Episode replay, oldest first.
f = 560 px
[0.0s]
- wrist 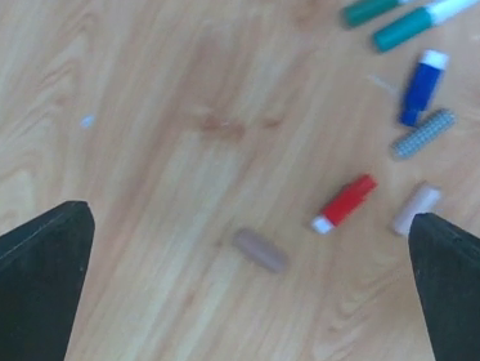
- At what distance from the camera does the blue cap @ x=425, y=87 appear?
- It's roughly 289 mm from the lens.
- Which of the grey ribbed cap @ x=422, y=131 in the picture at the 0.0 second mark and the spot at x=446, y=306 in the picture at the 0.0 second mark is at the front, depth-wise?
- The spot at x=446, y=306 in the picture at the 0.0 second mark is the nearer one.
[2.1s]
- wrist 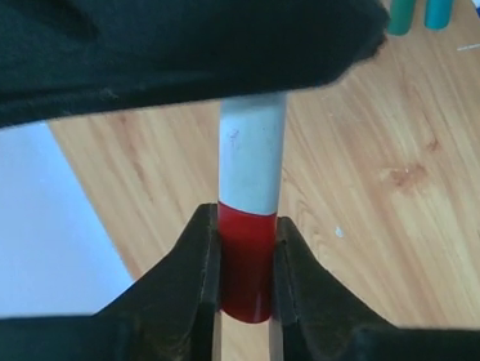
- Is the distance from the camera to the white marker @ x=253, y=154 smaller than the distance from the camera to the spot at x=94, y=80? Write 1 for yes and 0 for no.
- 0
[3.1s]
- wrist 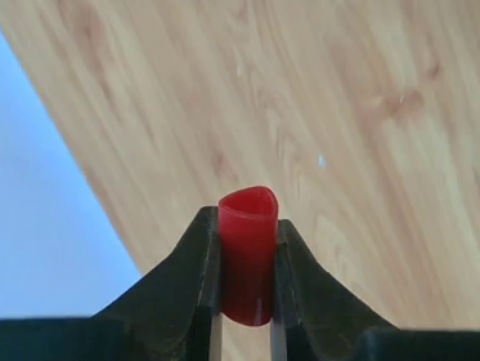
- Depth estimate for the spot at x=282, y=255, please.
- It's about 109 mm away.
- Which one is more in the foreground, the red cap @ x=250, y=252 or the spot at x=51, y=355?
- That would be the spot at x=51, y=355.
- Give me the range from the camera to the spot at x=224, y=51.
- About 378 mm.
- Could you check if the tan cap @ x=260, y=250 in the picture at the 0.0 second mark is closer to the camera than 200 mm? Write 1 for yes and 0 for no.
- 0
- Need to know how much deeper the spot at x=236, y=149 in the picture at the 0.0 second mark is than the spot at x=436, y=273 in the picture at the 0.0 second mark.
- 193 mm farther.
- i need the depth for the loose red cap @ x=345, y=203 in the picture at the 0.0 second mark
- Close to 301 mm.
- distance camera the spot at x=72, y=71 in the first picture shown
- It's 333 mm away.
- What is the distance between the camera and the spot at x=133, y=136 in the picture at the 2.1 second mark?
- About 525 mm from the camera.
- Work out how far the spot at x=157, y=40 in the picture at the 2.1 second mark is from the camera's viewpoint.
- It's roughly 67 mm from the lens.
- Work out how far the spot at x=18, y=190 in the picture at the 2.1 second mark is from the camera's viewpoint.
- Around 641 mm.
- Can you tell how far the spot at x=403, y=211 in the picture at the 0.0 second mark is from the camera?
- Approximately 303 mm.
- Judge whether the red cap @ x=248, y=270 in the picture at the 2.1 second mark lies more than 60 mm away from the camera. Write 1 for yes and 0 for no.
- 1
